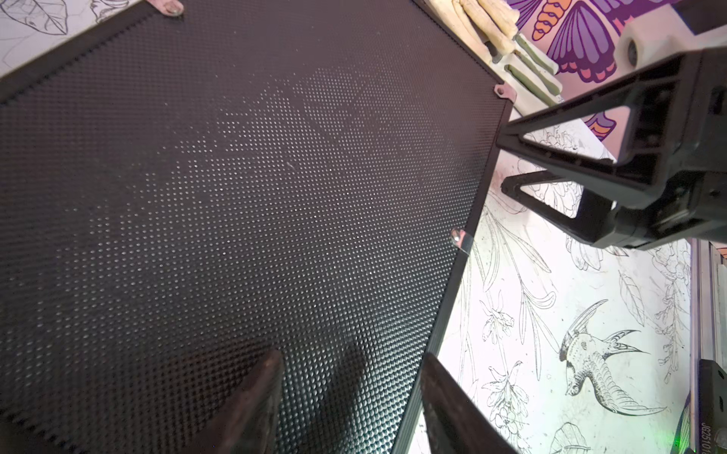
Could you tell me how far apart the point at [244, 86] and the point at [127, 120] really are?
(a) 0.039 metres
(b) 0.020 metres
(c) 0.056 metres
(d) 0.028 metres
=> (c)
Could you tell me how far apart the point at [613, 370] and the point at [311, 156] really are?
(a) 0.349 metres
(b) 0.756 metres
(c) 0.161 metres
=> (a)
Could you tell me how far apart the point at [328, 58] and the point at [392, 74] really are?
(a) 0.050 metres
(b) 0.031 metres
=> (a)
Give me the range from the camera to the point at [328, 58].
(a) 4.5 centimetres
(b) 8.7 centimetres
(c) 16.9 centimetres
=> (c)
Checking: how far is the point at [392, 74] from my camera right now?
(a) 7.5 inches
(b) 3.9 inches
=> (a)
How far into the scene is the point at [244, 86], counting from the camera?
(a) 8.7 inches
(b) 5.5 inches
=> (b)
